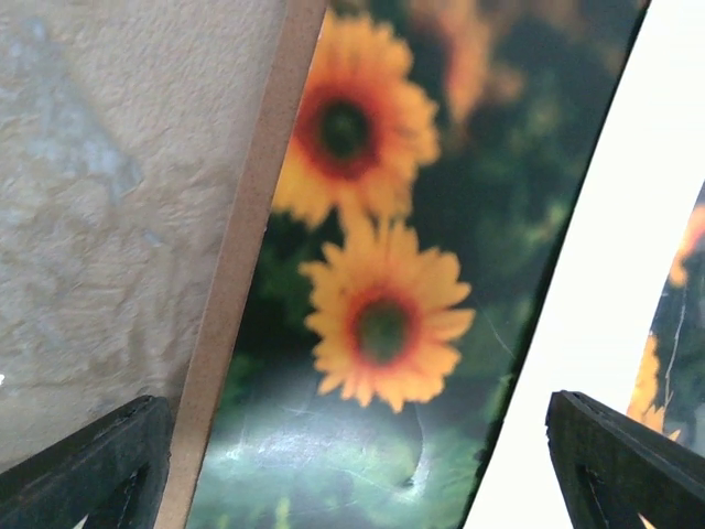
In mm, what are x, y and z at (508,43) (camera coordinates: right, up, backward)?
(40, 58, -111)

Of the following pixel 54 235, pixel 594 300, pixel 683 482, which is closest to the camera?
pixel 683 482

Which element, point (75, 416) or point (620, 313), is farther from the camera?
point (620, 313)

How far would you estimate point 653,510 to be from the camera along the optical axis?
6.2cm

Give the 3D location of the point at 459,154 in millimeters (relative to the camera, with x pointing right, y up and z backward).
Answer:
(27, 29, -112)

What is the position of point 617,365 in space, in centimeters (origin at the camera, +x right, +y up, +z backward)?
(8.9, -3.4, -14.4)

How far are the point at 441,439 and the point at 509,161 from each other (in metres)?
0.081

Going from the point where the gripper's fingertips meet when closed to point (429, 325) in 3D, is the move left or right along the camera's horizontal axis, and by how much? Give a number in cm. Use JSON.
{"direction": "right", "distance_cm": 1.9}

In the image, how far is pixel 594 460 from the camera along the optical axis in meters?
0.077

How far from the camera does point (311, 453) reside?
114 mm

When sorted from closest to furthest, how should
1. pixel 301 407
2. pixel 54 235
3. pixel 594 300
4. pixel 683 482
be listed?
pixel 683 482 < pixel 54 235 < pixel 301 407 < pixel 594 300

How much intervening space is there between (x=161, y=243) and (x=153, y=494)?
53 millimetres

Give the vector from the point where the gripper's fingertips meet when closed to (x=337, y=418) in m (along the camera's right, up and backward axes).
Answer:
(-0.006, -0.007, -0.019)

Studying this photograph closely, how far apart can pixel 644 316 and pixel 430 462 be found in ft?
0.292

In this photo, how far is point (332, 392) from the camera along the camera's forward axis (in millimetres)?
111

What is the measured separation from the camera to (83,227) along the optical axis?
88 mm

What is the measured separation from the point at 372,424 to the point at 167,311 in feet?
0.201

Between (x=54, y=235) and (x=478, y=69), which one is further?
(x=478, y=69)

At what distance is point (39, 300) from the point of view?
8.8 centimetres

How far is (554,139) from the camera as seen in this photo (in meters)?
0.121

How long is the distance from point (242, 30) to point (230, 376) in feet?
0.255

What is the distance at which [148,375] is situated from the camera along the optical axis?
0.319ft

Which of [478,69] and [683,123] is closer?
[478,69]

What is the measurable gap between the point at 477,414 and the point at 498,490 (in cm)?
3.0

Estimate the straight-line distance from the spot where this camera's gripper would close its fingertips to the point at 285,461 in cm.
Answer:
3.0

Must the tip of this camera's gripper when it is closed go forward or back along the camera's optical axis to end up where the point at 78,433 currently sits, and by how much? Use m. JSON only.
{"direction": "back", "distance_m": 0.021}

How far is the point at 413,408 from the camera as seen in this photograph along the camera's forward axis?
120 mm
